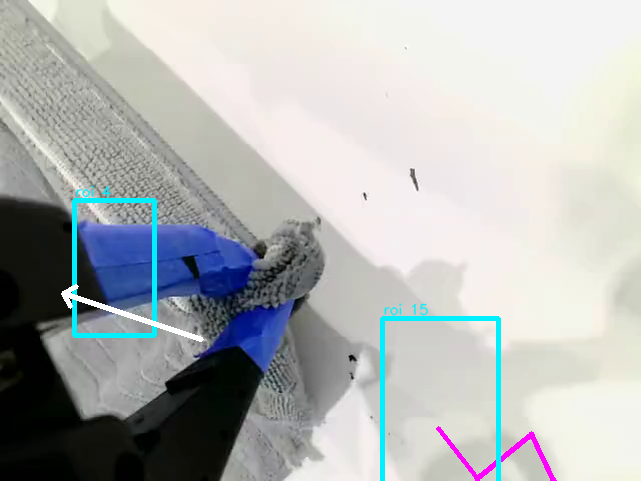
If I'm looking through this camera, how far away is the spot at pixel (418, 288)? 6.8 in
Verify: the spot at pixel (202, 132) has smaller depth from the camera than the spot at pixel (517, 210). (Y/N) N
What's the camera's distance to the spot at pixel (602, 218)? 5.5 in
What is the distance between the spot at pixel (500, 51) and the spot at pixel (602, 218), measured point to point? 2.4 in
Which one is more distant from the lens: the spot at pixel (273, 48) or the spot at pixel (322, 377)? the spot at pixel (322, 377)
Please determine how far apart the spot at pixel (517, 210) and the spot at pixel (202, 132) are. 5.0 in
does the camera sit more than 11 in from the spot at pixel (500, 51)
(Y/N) N
